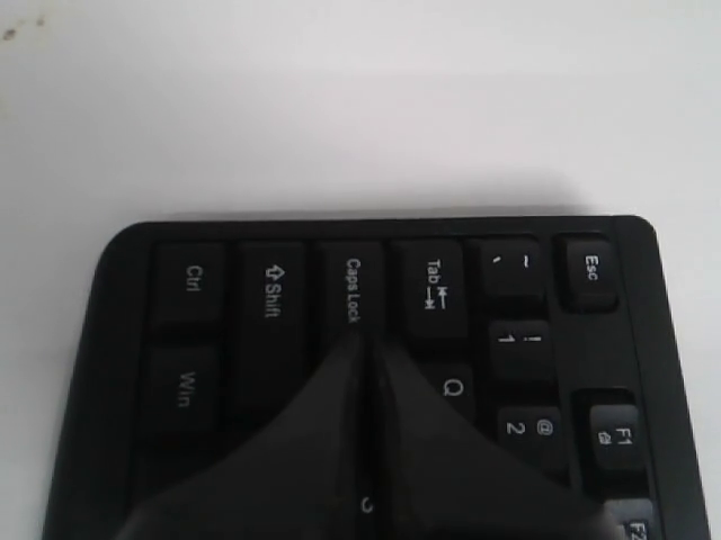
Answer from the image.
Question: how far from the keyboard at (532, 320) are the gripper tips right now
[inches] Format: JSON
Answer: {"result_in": 1.7}

